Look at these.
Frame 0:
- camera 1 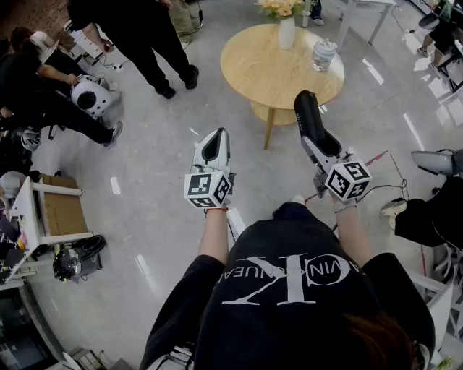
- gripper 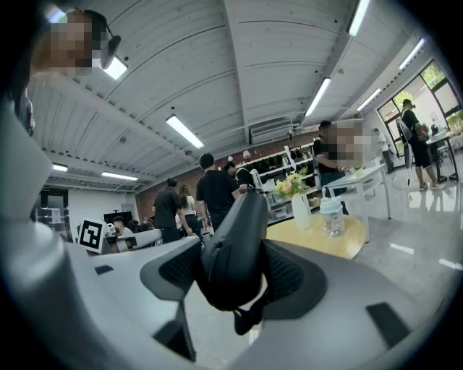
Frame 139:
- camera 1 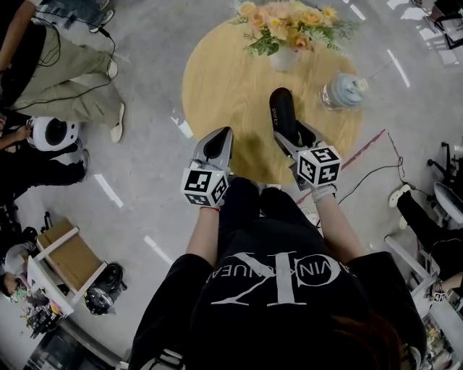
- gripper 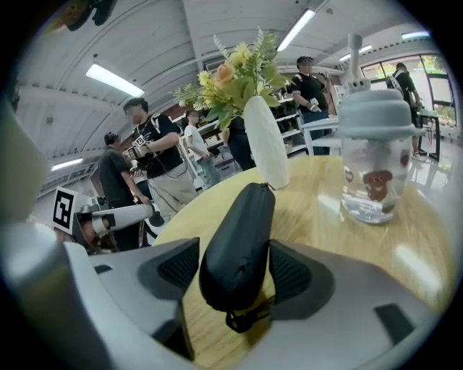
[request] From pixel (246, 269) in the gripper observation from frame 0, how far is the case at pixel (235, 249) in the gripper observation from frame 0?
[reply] 0.02 meters.
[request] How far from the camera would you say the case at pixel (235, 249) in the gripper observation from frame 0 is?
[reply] 0.08 meters.
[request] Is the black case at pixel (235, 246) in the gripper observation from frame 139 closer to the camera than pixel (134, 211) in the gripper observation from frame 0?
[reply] Yes.
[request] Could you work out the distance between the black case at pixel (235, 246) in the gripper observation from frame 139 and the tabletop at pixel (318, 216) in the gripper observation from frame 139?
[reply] 0.15 meters.
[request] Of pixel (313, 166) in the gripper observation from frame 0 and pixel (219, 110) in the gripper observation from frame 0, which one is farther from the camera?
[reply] Pixel (313, 166) in the gripper observation from frame 0.
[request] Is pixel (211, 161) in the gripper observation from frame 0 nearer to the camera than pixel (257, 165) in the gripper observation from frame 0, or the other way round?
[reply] Pixel (211, 161) in the gripper observation from frame 0.
